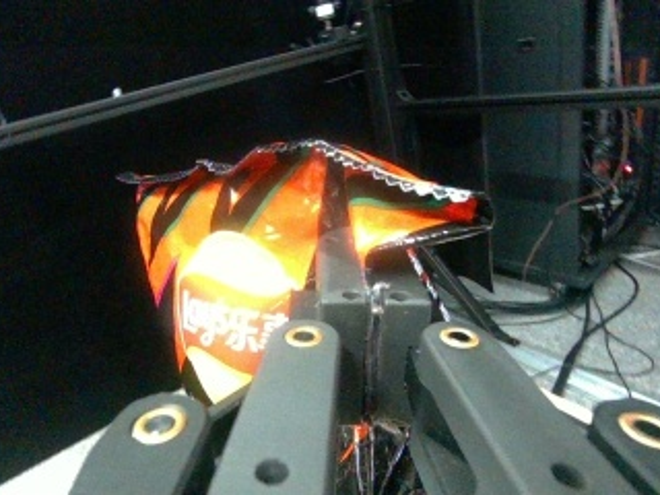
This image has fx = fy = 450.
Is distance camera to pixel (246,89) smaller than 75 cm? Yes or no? No
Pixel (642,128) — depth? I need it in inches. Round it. About 67 in
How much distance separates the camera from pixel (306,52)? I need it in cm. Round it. About 117 cm
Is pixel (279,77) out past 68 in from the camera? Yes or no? No
